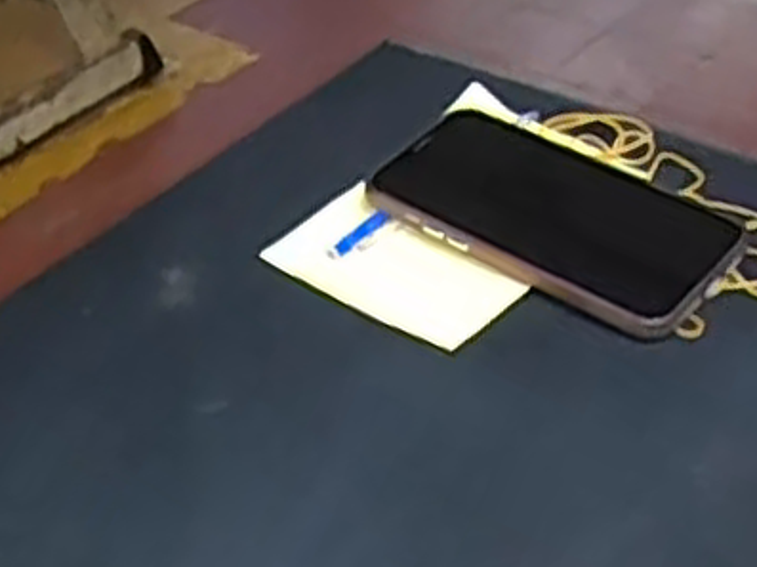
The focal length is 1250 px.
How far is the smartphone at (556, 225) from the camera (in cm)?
55.4
